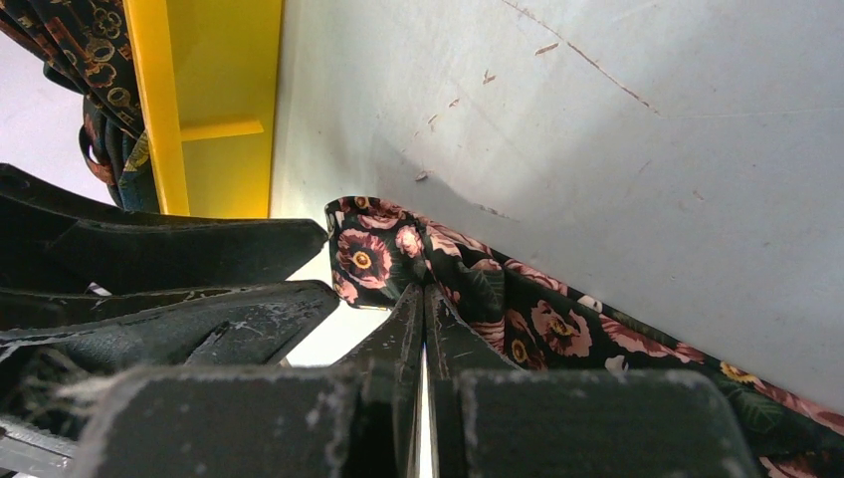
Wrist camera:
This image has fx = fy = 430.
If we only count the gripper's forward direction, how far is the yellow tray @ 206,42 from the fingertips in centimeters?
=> 9.3
